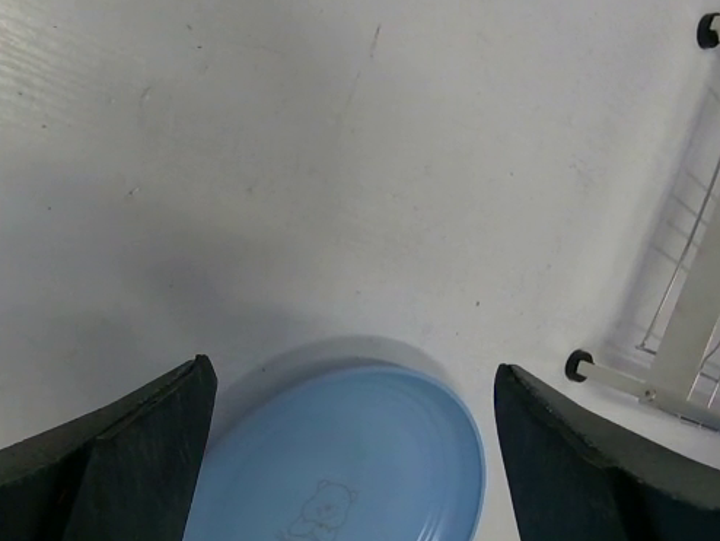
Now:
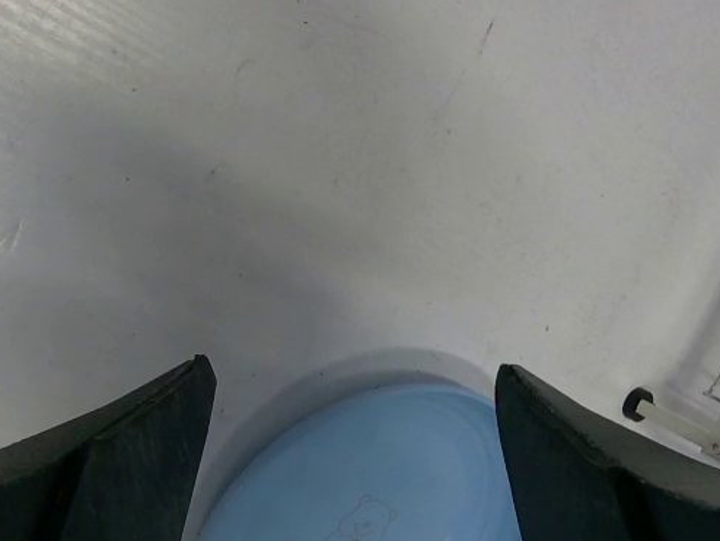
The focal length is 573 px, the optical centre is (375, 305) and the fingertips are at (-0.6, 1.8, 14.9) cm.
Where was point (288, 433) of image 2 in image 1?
[238, 426]
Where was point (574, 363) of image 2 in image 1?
[510, 333]
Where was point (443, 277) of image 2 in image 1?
[369, 267]
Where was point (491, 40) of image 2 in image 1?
[381, 42]
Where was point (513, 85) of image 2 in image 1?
[408, 82]
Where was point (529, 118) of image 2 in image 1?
[429, 111]
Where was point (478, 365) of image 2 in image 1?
[416, 345]
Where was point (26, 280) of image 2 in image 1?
out of view
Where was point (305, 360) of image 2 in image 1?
[246, 358]
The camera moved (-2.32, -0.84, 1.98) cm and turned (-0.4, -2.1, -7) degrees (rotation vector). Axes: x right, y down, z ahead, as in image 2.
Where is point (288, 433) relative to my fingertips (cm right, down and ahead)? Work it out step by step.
Match in image 1: (238, 426)
Lens distortion: small
Without the rotation = (238, 426) rotated by (0.4, 2.1, 7) degrees = (247, 405)
Parallax in x = 247 − 288 = -41 px
Pixels from centre = 247 − 375 = -128 px
Depth = (focal length × move right − pixels from centre × move ahead) / parallax = (573 × (-2.32) − (-128) × 1.98) / (-41) = (-1329.36 − (-253.44)) / (-41) = -1075.92 / (-41) = 26.2 cm
Right of the camera = (x − centre x) × depth / focal length = (288 − 375) × 26.2 / 573 = -4.0 cm
Down from the camera = (y − centre y) × depth / focal length = (433 − 305) × 26.2 / 573 = 5.9 cm
From the fingertips = (right, down, depth) − fingertips = (-4.0, 5.9, 26.2) − (-0.6, 1.8, 14.9) = (-3.4, 4.1, 11.3) cm
Is that point where the fingertips would close? no
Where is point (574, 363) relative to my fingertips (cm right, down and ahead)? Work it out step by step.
Match in image 1: (510, 333)
Lens distortion: small
Without the rotation = (510, 333) rotated by (0.4, 2.1, 7) degrees = (528, 347)
Parallax in x = 528 − 574 = -46 px
Pixels from centre = 528 − 375 = 153 px
Depth = (focal length × move right − pixels from centre × move ahead) / parallax = (573 × (-2.32) − 153 × 1.98) / (-46) = (-1329.36 − 302.94) / (-46) = -1632.3 / (-46) = 35.5 cm
Right of the camera = (x − centre x) × depth / focal length = (574 − 375) × 35.5 / 573 = 12.3 cm
Down from the camera = (y − centre y) × depth / focal length = (363 − 305) × 35.5 / 573 = 3.6 cm
From the fingertips = (right, down, depth) − fingertips = (12.3, 3.6, 35.5) − (-0.6, 1.8, 14.9) = (12.9, 1.8, 20.6) cm
Is that point where the fingertips would close? no
